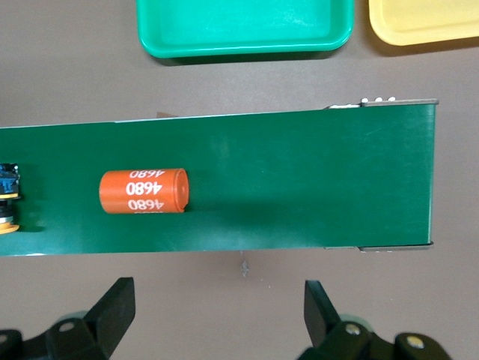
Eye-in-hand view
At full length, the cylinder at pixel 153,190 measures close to 0.087 metres.
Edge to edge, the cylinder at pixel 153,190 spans 0.043 metres.
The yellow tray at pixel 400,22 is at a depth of 0.345 metres.
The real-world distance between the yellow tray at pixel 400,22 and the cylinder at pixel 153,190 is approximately 0.347 metres.
